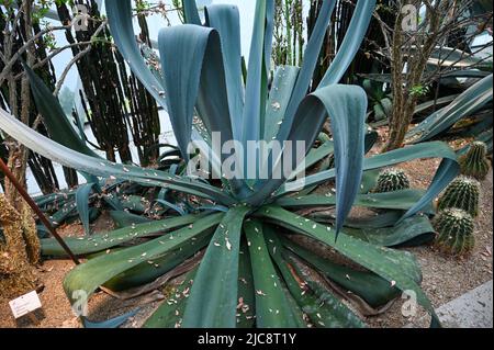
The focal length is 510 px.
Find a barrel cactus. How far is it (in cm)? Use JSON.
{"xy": [455, 232], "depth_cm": 218.0}
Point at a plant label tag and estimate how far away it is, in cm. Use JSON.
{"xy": [25, 304], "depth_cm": 197.0}
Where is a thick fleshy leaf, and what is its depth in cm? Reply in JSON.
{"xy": [394, 159], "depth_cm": 224.4}
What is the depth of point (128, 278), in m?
2.062
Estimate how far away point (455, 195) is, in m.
2.358
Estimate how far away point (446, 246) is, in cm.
221.4
